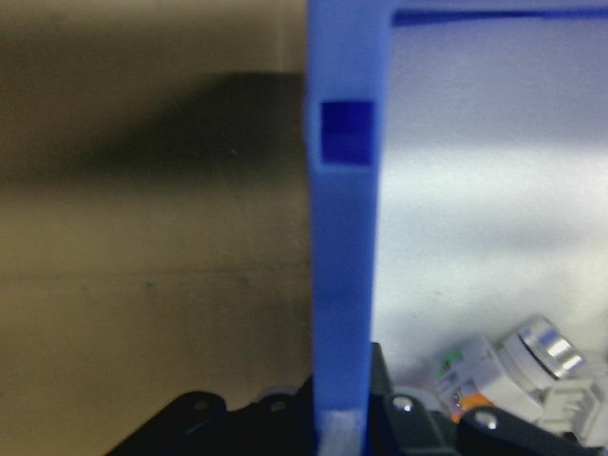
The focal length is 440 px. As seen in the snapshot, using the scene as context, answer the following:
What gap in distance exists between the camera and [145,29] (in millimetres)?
231

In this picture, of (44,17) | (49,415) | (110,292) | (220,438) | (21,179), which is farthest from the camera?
(49,415)

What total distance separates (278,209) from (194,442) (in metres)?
0.18

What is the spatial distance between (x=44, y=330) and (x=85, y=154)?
12.1cm

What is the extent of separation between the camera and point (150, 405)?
1.027 ft

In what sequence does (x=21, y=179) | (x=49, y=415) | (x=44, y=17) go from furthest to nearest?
(x=49, y=415), (x=21, y=179), (x=44, y=17)

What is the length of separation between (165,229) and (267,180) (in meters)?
0.07

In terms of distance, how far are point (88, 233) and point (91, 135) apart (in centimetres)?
5.9

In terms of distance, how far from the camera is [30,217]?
0.845 feet

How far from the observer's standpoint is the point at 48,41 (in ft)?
0.75

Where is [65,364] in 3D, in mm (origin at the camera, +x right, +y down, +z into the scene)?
(-163, 91, 294)

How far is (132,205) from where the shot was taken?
0.859ft

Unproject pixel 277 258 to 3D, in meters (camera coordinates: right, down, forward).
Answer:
(-0.019, 0.020, 0.284)

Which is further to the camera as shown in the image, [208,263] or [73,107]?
[208,263]

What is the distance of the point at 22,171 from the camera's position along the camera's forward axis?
0.25 m

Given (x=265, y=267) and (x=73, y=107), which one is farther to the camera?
(x=265, y=267)

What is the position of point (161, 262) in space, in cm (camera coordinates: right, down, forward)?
(-9.2, 2.2, 27.6)

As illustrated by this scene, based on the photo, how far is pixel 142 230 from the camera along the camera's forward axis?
0.878 ft

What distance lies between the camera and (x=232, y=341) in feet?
0.99

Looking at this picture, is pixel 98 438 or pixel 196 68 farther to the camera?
pixel 98 438

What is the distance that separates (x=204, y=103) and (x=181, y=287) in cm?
11.7

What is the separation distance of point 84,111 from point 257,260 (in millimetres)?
131

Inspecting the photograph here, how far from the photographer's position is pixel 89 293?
278 millimetres
